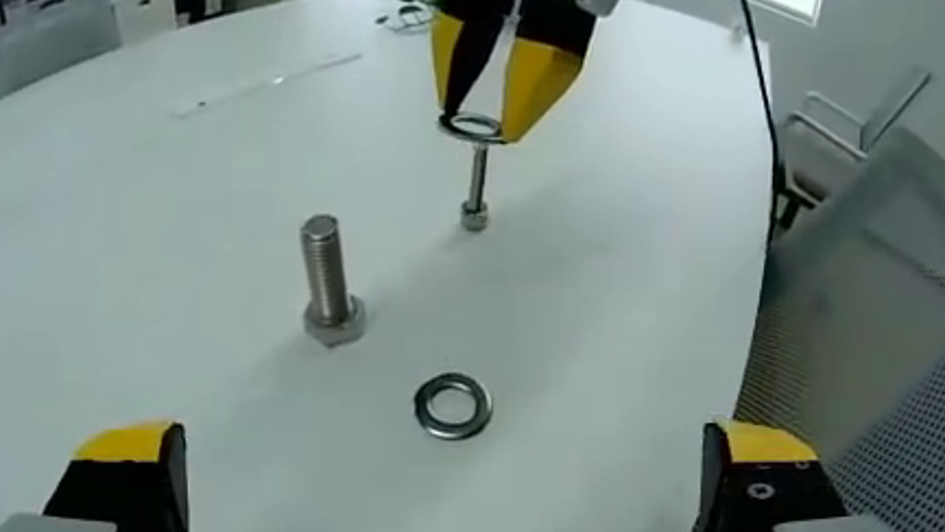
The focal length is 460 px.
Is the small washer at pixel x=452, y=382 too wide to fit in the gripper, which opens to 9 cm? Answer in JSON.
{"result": false}

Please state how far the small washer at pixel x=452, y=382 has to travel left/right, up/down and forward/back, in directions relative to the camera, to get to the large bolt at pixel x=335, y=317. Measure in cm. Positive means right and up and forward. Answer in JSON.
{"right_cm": -6.0, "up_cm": 3.0, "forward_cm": 1.3}

